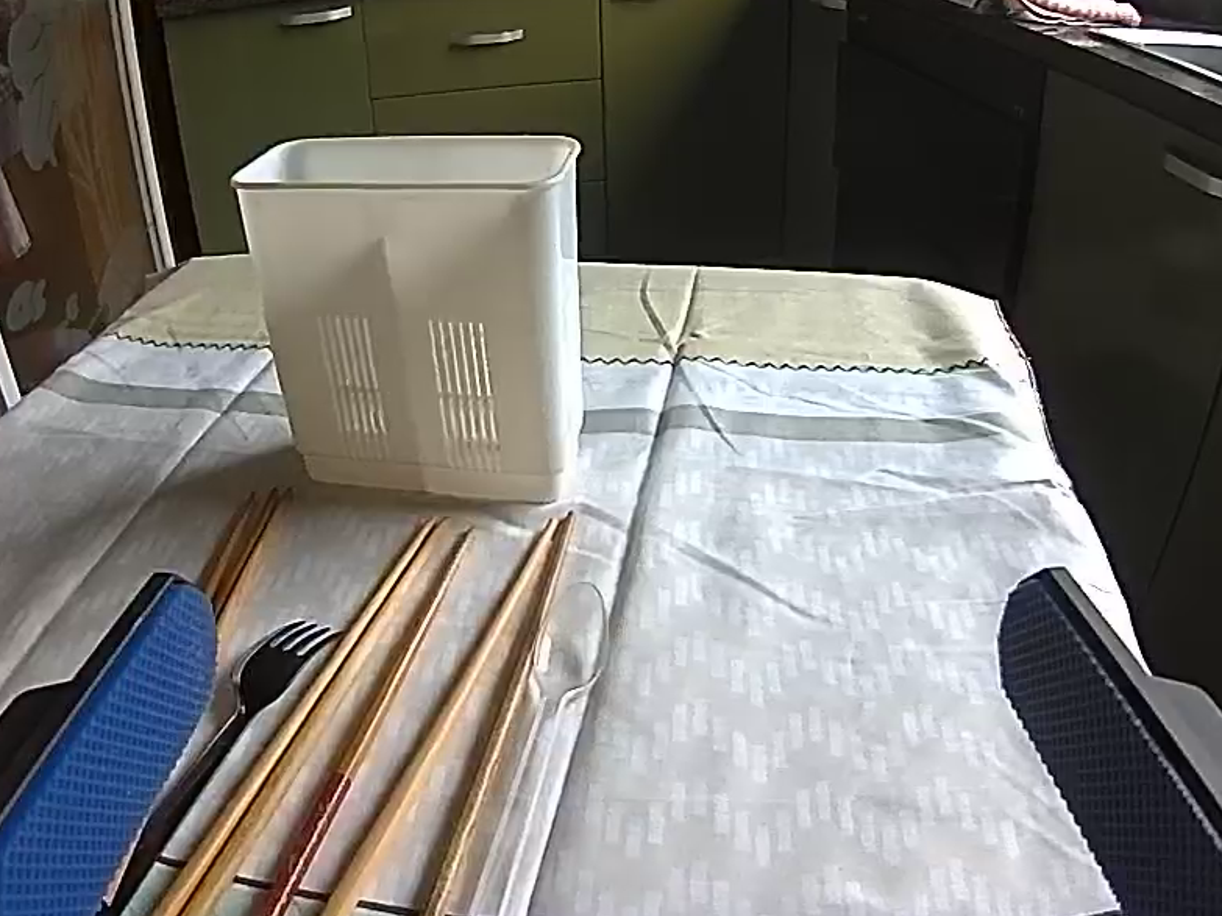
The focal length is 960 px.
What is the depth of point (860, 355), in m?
0.56
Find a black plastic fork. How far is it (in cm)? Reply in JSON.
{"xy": [244, 715], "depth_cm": 32.5}
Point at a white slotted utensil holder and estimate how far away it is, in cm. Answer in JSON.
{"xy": [423, 317], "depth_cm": 40.3}
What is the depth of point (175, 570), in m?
0.40
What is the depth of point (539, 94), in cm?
192.3
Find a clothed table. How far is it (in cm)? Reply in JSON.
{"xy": [837, 621], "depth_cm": 36.8}
